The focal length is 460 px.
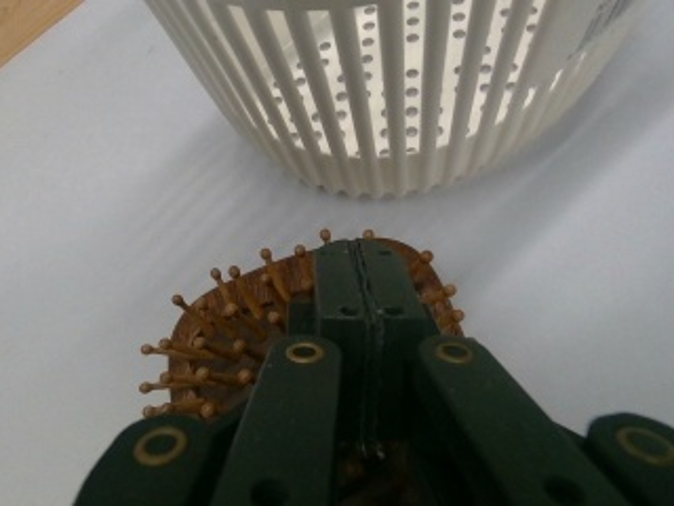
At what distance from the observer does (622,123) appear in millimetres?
152

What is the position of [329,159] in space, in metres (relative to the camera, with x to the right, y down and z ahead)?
(-0.002, -0.027, 0.133)

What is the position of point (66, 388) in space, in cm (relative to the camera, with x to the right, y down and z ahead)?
(-9.1, 4.6, 14.8)

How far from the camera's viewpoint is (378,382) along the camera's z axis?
81 mm

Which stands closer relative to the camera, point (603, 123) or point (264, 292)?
point (264, 292)

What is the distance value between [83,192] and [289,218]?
8.8cm

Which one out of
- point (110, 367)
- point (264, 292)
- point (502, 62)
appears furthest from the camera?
point (110, 367)

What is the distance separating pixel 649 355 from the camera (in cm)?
12.7

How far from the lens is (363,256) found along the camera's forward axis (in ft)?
0.342

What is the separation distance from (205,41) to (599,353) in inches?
5.12

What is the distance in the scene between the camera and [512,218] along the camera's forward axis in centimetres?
14.7

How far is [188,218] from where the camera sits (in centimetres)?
16.4

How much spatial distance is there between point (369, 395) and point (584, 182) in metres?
0.107

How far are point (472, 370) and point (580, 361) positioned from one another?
76 mm

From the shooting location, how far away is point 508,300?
0.138m

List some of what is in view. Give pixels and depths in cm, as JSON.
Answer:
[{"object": "wooden hairbrush", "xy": [222, 338], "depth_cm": 12.0}]

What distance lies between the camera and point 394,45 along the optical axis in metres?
0.088

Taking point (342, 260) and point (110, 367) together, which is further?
point (110, 367)
